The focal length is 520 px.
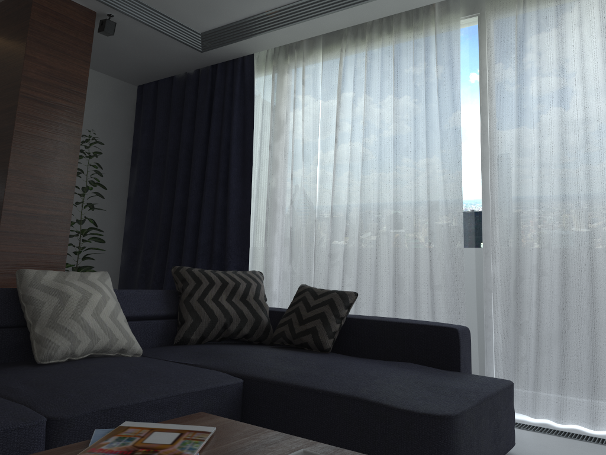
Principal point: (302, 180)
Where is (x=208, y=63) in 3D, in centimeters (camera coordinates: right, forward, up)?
(-85, 468, 105)

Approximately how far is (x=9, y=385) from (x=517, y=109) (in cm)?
283

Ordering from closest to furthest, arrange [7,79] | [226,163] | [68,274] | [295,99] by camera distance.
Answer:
[68,274]
[7,79]
[295,99]
[226,163]

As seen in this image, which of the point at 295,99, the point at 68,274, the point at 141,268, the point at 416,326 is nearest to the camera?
the point at 68,274

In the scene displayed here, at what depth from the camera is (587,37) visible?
2.99 m

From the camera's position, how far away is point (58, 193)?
3.50 metres

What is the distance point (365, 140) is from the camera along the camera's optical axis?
3.72 meters

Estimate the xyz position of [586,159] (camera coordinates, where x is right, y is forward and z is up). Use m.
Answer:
(1.55, 2.86, 0.12)

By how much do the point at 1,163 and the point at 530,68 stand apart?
10.9 feet

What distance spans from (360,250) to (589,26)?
1948mm

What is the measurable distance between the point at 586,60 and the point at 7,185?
138 inches

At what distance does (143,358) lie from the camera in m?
2.36

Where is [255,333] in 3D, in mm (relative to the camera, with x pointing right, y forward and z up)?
(-274, 3004, -875)

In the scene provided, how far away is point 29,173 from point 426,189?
8.44 ft

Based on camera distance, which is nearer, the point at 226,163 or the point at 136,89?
the point at 226,163

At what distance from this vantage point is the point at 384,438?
178 cm

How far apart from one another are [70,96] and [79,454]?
307 centimetres

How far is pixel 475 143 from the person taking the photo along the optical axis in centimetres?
341

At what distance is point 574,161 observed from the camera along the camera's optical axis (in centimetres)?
292

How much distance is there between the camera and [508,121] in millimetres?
3178

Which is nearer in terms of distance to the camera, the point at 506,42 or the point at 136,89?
the point at 506,42

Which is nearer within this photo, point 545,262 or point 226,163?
point 545,262

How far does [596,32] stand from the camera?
2988 millimetres
